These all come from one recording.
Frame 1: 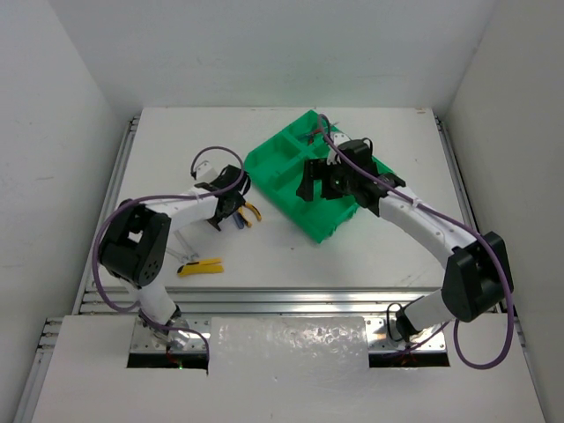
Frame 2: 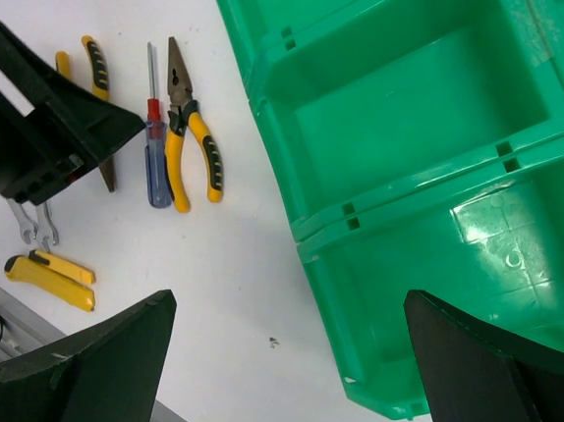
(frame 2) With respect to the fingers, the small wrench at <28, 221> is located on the left.
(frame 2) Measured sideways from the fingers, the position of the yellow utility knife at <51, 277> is 26 centimetres to the left.
